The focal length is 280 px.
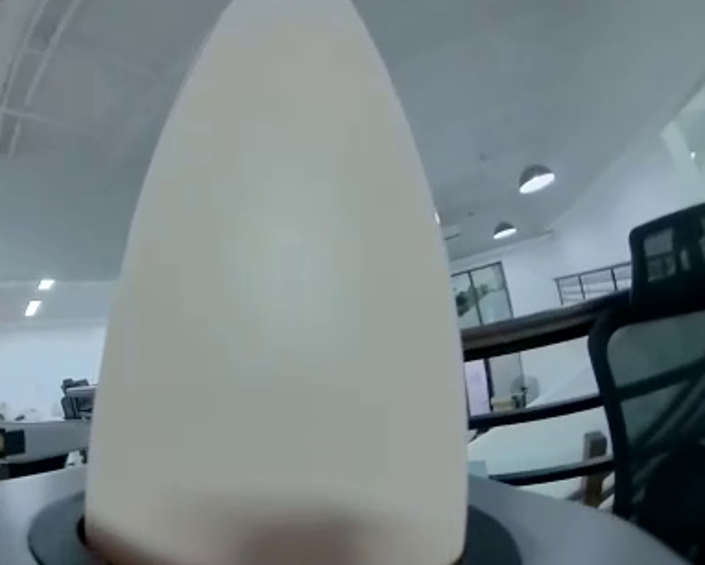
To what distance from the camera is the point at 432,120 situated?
3.546 meters

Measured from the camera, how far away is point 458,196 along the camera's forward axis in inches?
207.79

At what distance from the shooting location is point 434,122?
3580mm

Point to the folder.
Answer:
(281, 283)

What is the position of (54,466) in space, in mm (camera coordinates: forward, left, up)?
(108, 225, -144)

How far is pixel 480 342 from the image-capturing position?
646 mm

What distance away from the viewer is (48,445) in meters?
0.101

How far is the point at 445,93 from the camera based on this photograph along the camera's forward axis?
123.28 inches

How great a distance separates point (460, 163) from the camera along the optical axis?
4.413 metres

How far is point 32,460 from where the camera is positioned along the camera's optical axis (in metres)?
0.085
